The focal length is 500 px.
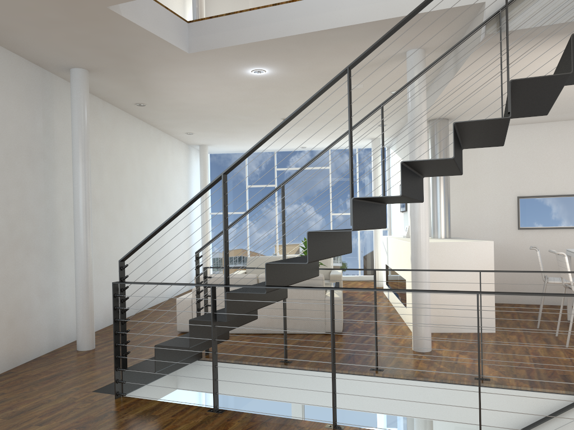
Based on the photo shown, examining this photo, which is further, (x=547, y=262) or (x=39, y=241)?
(x=547, y=262)

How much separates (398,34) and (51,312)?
360cm

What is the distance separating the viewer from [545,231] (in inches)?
236

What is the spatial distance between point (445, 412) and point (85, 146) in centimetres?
349

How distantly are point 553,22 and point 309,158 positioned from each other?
6.31 metres

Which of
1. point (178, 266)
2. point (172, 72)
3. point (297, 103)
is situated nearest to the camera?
point (172, 72)

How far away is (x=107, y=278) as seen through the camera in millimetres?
5285

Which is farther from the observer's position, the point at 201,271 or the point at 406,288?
the point at 201,271

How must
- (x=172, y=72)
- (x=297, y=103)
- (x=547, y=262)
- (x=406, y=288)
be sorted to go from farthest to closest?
(x=547, y=262)
(x=297, y=103)
(x=406, y=288)
(x=172, y=72)

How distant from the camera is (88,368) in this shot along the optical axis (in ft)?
12.1

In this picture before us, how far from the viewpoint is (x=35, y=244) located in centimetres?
404

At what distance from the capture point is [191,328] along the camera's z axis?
2899mm

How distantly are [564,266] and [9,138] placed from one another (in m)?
4.49

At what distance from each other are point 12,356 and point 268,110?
3698 mm

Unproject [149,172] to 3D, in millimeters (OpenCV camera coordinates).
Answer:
(-1810, -735, 6534)

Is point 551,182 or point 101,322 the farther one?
point 551,182

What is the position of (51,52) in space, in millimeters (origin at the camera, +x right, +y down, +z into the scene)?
(-1820, -1353, 3837)

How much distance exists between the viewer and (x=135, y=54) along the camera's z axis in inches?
154

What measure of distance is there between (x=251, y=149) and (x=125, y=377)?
1.62 metres

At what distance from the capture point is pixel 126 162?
5.83 metres

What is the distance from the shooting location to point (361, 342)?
14.1 ft

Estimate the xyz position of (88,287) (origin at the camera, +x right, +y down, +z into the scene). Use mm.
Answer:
(-1697, 509, 4243)

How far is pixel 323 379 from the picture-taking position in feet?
11.6
